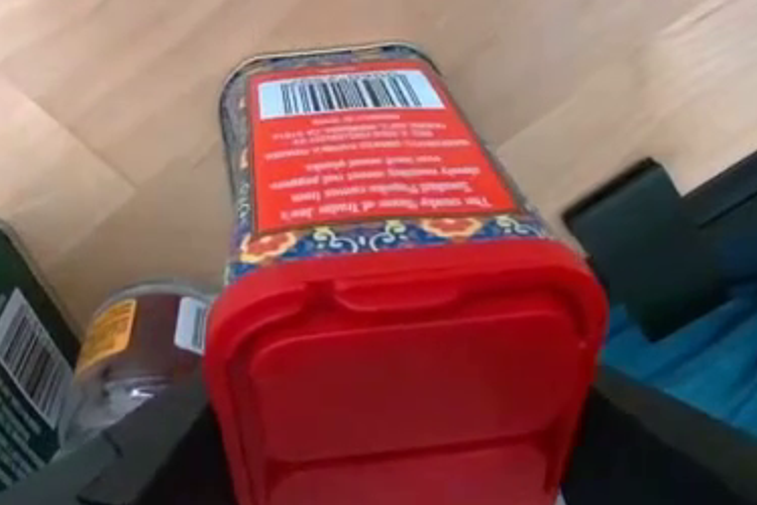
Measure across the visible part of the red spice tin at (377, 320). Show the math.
Real size ≈ 4.4 cm
Edges: (208, 337), (603, 298)
Size in the image = √((603 - 208)² + (337 - 298)²) = 397 px
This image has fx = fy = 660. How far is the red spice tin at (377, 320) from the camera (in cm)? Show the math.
Depth = focal length × real size / size in the image = 660 × 4.4 / 397 = 7.3 cm
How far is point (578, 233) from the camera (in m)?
0.160
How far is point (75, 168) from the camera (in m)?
0.144
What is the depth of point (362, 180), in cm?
8.6
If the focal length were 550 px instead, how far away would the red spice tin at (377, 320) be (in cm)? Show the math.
Depth = focal length × real size / size in the image = 550 × 4.4 / 397 = 6.1 cm
